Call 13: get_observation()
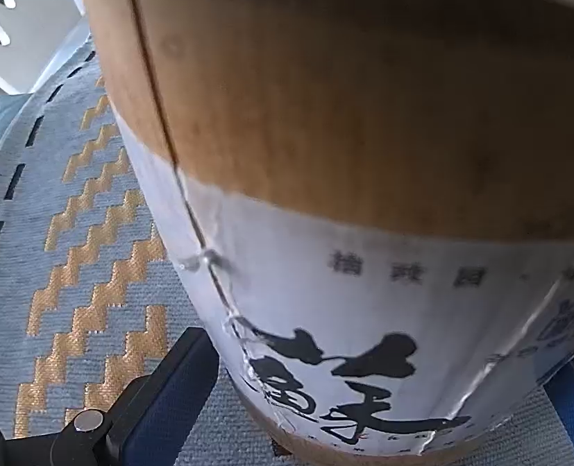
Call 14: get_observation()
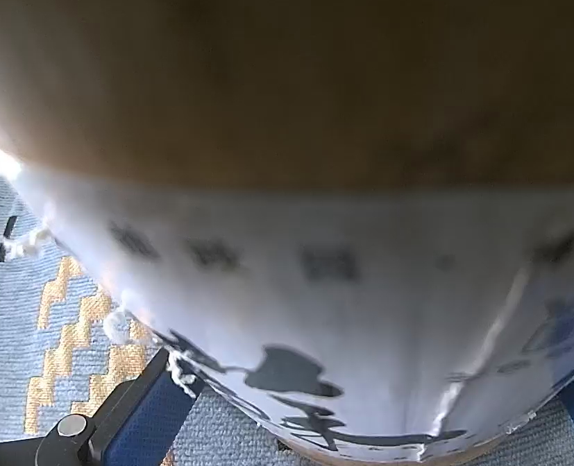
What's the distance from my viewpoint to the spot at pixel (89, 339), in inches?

13.1 inches.

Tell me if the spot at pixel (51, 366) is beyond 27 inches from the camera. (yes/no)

No.

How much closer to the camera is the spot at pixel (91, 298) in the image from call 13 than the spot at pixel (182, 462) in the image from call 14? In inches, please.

2.2 inches.

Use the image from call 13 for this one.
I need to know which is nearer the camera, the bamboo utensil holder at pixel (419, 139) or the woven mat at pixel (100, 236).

The bamboo utensil holder.

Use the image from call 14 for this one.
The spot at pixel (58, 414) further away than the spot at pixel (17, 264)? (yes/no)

No.

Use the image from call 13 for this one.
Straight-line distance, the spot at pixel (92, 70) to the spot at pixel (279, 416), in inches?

9.8 inches.

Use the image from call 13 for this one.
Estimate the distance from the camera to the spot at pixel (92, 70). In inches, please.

10.0 inches.

